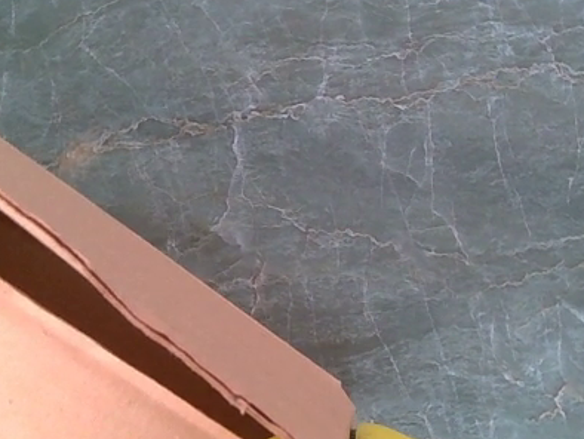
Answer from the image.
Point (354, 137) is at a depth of 8.2 inches.
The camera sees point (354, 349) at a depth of 7.7 inches.
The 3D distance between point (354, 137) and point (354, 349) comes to 3.0 inches.
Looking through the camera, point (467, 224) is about 7.7 inches away.
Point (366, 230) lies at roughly 8.0 inches from the camera.
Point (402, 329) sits 7.7 inches from the camera.
